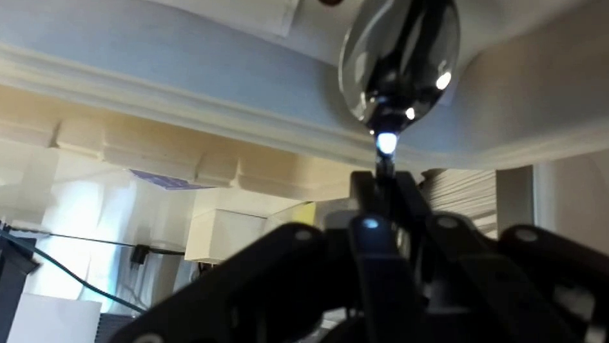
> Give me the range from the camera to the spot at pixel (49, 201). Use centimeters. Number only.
70.3
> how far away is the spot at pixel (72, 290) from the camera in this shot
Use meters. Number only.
1.376
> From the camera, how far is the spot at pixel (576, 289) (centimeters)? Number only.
10.8
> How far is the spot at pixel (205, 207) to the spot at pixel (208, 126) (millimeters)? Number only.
455
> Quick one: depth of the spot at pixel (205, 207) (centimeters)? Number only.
60.7
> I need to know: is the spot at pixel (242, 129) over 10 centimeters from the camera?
yes
